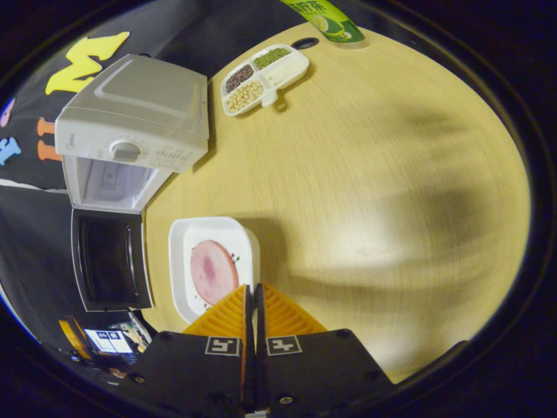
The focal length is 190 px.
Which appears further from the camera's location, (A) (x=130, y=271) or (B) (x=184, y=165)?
(A) (x=130, y=271)

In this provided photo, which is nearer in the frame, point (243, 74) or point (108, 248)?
point (243, 74)

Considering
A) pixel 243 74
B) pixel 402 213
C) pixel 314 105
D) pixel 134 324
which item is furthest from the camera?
pixel 134 324

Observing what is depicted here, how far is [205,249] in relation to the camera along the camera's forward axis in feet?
0.649

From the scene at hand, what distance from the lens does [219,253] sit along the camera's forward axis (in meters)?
0.182

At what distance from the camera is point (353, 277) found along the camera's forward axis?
137 millimetres

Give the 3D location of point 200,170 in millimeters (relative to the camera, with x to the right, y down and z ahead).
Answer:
(-131, -75, 293)

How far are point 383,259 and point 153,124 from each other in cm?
30.9

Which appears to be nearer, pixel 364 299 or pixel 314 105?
pixel 364 299

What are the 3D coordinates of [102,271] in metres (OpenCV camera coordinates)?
(-0.510, 0.217, 0.331)

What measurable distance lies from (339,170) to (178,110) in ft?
0.849

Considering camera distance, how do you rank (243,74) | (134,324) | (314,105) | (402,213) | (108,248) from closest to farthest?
(402,213) → (314,105) → (243,74) → (108,248) → (134,324)

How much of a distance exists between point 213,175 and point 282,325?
0.249 metres

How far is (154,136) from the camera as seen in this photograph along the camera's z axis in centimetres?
18.4

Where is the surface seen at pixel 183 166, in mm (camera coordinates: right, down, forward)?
(-154, -80, 270)

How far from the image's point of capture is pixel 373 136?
5.34 inches

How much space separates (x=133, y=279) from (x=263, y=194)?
1.775 feet

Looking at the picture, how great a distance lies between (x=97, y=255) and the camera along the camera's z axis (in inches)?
13.17

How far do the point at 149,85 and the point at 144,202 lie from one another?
0.387 m

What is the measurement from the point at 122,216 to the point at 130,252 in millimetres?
134

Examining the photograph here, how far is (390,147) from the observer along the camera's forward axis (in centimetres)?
12.7

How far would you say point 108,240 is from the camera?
37.6 cm

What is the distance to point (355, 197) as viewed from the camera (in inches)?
5.72
